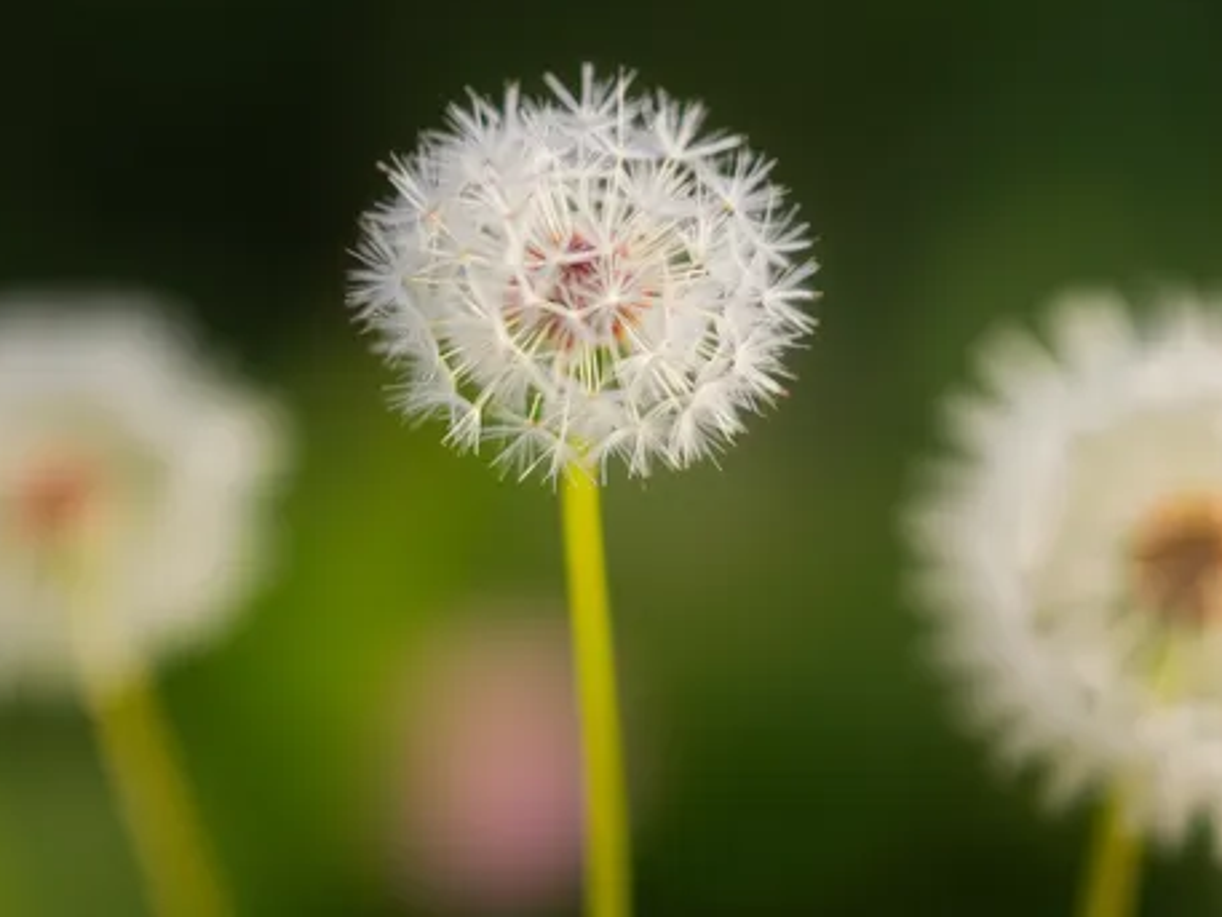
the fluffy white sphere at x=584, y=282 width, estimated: 0.04 m
